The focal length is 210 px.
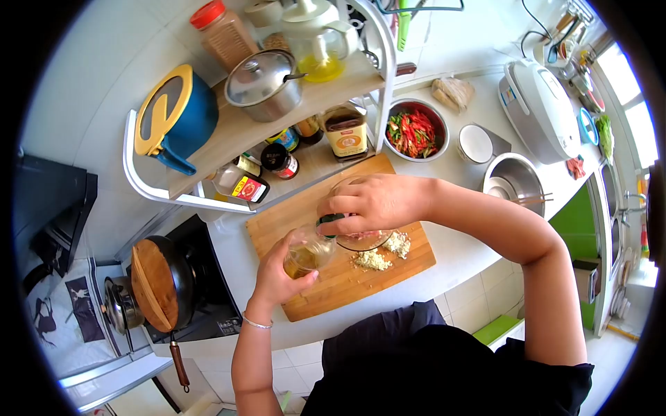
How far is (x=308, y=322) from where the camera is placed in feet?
1.738

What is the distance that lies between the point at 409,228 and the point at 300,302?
34.8cm

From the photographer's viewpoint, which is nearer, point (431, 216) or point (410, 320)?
point (431, 216)

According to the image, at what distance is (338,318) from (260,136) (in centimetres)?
47.7

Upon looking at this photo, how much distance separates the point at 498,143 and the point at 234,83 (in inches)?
27.42

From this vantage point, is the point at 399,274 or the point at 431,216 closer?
the point at 431,216

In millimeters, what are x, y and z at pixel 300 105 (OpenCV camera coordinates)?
(-52, -143, 254)

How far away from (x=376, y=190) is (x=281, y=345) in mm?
567

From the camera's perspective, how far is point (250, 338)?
0.296m

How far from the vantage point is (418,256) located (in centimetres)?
51.0

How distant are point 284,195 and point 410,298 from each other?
1.436 ft

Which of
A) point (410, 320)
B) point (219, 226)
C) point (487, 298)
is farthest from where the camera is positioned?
point (487, 298)

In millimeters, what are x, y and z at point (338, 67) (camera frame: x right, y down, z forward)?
(-2, -200, 242)

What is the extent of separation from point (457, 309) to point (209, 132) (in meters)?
1.564

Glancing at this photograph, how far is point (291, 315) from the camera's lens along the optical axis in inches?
21.19

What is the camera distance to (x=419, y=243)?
510 millimetres

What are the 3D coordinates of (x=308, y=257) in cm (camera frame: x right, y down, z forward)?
(-4.6, 6.7, 31.7)

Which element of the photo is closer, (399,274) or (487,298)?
(399,274)

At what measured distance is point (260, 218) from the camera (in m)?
0.557

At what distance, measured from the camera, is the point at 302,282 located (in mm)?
324

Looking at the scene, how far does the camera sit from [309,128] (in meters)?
0.470

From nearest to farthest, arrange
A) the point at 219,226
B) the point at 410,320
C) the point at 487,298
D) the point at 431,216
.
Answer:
the point at 431,216 → the point at 410,320 → the point at 219,226 → the point at 487,298

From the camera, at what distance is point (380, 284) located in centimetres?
51.7
